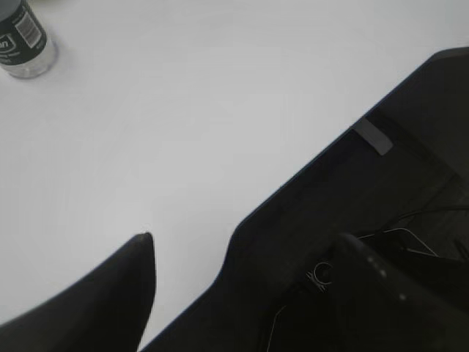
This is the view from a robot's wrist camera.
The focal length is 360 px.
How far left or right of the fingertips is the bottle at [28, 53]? Left 21.0 centimeters
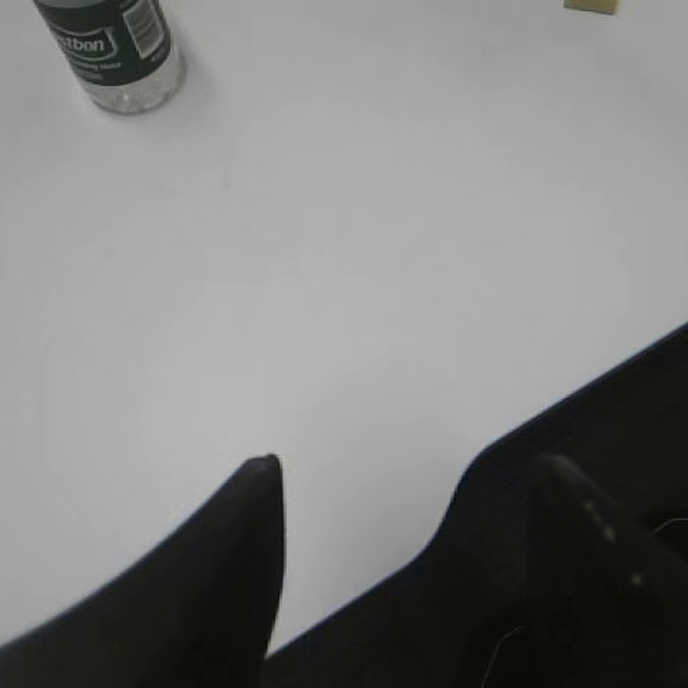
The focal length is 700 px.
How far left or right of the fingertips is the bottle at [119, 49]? Left 14.2 centimeters
